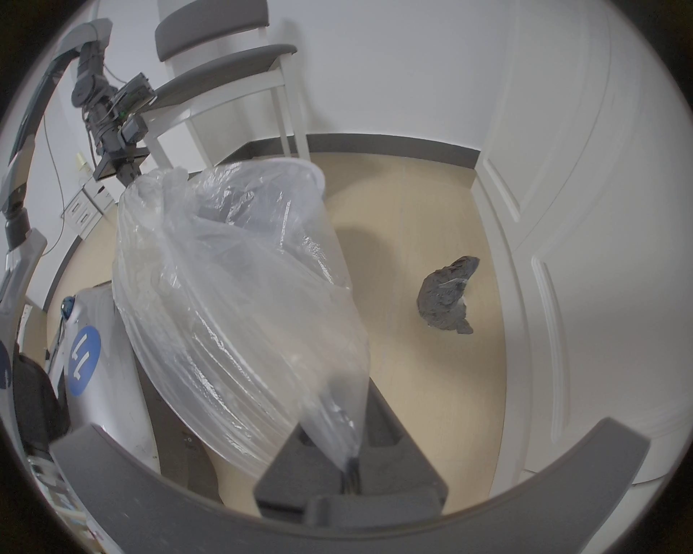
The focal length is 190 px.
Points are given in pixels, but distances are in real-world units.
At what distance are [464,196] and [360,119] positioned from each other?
1.731 ft

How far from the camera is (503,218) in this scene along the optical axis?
0.353 meters

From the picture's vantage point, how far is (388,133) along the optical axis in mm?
664

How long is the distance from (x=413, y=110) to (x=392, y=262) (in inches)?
25.71

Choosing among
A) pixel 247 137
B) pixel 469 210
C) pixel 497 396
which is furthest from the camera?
pixel 247 137

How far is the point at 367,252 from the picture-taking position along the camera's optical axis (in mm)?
455

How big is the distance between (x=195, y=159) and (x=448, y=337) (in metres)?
1.132

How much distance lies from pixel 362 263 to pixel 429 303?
8.94 inches

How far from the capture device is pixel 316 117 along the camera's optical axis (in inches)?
25.92

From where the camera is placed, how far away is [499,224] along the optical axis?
1.269ft

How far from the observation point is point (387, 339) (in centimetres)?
34.1

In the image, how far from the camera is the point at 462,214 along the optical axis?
516mm

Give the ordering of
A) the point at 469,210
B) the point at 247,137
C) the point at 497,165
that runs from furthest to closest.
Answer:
the point at 247,137
the point at 469,210
the point at 497,165

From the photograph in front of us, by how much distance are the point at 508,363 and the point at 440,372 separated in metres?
0.149

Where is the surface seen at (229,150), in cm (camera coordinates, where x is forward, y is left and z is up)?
(69.6, 56.1, 60.7)

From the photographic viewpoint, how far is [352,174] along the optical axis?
0.663 m

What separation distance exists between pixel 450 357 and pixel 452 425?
0.127m

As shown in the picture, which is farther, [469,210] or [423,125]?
[423,125]

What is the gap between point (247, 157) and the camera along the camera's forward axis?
2.694 feet

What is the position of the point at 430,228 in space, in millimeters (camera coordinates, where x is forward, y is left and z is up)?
(488, -238, 139)

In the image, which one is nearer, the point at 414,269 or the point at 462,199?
the point at 414,269

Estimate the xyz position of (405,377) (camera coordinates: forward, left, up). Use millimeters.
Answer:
(301, -106, -179)

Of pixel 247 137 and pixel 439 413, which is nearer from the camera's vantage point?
pixel 439 413
